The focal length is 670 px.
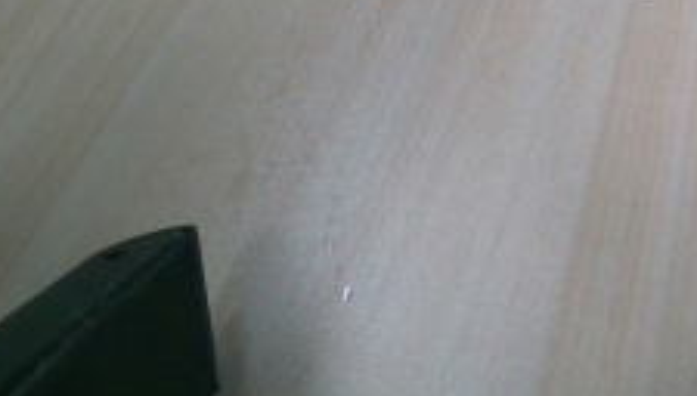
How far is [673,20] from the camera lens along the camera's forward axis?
119 mm

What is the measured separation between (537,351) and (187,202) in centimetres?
6.1

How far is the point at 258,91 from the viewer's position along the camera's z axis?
0.407 ft

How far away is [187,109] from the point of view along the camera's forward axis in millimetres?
124

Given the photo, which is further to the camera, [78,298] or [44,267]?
[44,267]

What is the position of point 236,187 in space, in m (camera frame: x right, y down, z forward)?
(-0.018, -0.002, 0.115)

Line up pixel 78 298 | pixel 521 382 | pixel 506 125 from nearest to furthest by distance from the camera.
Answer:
pixel 78 298, pixel 521 382, pixel 506 125

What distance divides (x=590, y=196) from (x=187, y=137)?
0.069m

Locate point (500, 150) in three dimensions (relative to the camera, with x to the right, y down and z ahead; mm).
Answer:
(26, -8, 111)

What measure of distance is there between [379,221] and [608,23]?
2.30 inches

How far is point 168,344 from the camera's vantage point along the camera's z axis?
0.079 meters

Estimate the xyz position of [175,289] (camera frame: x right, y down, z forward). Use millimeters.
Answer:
(-19, 10, 81)

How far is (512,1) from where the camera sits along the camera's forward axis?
12.6 centimetres

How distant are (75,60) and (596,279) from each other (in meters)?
0.100

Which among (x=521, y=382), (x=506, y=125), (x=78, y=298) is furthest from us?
(x=506, y=125)

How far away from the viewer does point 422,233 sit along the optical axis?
0.106 m

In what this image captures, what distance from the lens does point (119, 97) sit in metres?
0.127

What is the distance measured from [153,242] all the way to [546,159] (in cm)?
6.3

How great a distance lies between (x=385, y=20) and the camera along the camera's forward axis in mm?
128

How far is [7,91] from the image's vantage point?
131mm

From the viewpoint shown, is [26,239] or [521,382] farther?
[26,239]

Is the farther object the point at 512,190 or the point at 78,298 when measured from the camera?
the point at 512,190

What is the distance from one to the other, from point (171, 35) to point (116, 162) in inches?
1.09
